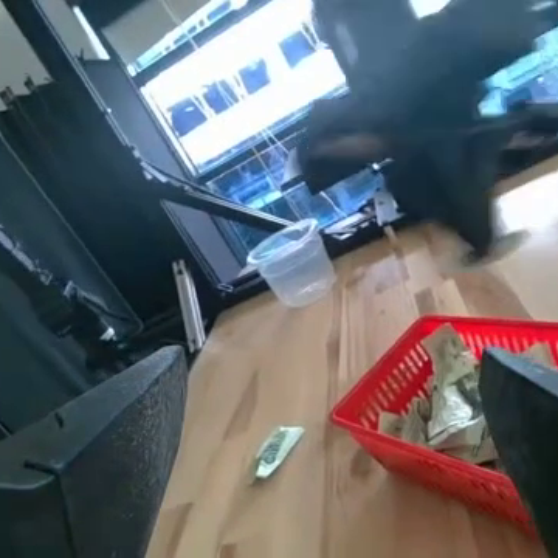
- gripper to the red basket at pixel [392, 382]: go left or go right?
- Right
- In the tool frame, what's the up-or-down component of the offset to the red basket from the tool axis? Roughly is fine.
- Down: 5 inches
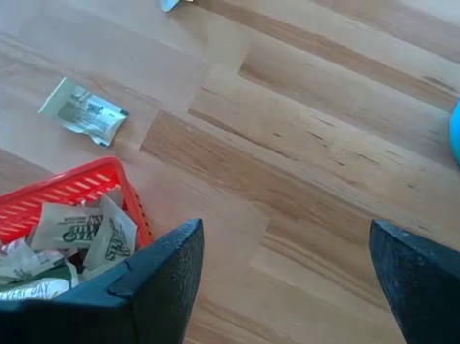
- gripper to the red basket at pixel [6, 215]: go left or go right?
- Left
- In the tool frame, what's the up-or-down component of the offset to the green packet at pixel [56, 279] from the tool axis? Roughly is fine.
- Down: 3 inches
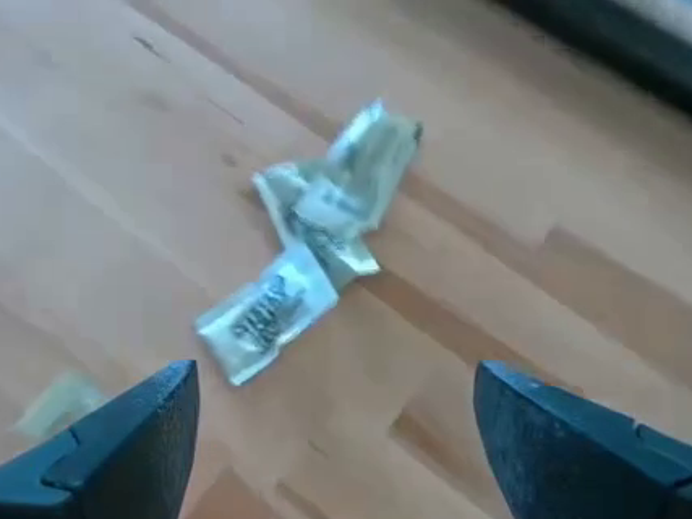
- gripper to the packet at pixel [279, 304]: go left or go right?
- Left
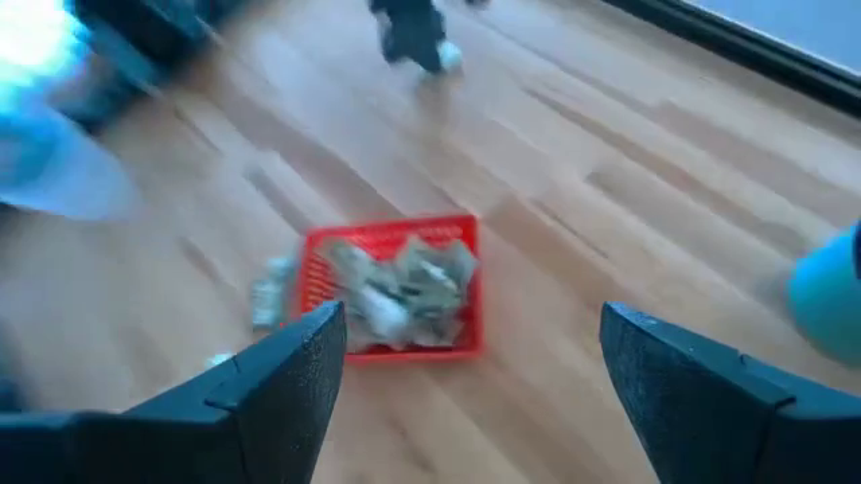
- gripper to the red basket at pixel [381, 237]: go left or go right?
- Left
